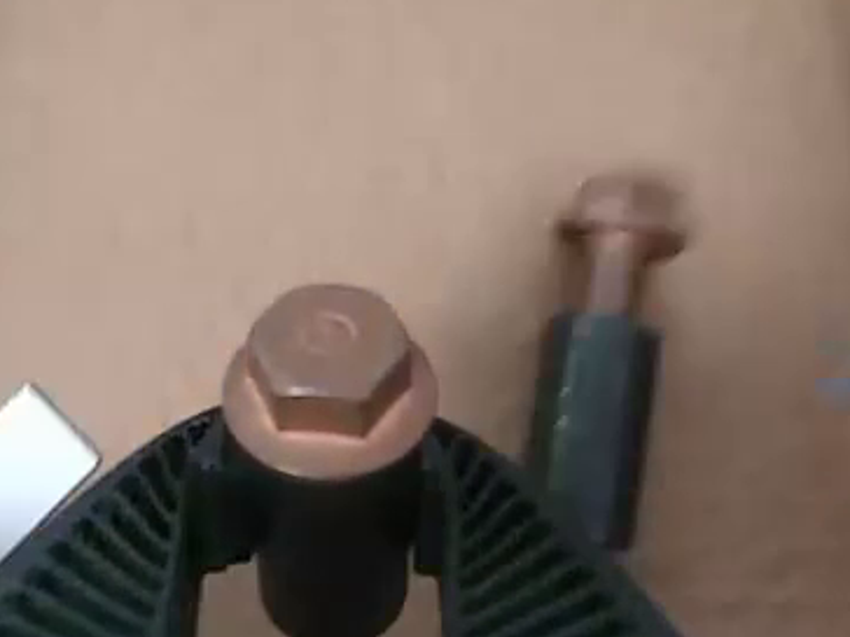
(1) Which way, left or right, should the bolt at pixel (624,229) be dragged across the image to reach the brown cardboard box at pixel (57,31)?
Solution: left
(2) which way does the bolt at pixel (624,229) move in the image to get to the brown cardboard box at pixel (57,31), up or down?
Solution: up
(3) Is the bolt at pixel (624,229) thinner than 0.0089 m across? Answer yes or no.
Solution: No.
